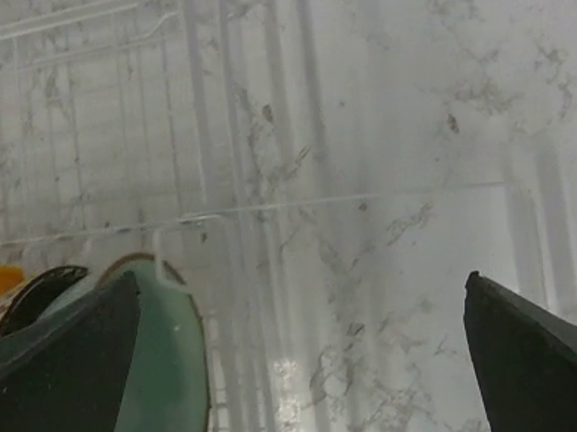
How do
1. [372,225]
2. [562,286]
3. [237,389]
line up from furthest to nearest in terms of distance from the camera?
[237,389] > [372,225] > [562,286]

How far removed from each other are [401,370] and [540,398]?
29.3 centimetres

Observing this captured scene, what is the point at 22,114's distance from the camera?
0.481 meters

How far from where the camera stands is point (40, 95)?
0.476m

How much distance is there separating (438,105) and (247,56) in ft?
0.466

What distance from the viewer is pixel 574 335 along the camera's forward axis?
9.7cm

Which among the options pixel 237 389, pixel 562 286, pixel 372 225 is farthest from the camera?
pixel 237 389

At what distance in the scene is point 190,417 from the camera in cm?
29.1

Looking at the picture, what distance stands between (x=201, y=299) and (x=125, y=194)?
10.2 centimetres

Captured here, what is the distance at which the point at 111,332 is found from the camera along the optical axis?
0.131 metres

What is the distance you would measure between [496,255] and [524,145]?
72 millimetres

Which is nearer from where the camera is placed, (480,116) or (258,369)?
(480,116)

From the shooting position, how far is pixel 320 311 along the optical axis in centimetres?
40.0

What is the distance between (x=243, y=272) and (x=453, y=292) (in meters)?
0.147

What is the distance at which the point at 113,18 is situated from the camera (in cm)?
45.5

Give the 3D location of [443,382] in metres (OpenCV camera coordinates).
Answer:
(0.101, 0.108, 0.374)

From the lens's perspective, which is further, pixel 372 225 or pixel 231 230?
pixel 231 230

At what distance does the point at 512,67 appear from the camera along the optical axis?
1.190 ft

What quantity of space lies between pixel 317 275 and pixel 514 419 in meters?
0.288

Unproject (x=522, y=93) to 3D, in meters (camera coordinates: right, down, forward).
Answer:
(0.149, -0.078, 0.361)

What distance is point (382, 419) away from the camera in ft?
1.266

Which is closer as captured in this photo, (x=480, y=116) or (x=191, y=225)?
(x=480, y=116)

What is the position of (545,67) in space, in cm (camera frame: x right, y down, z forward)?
(16.2, -9.4, 35.7)
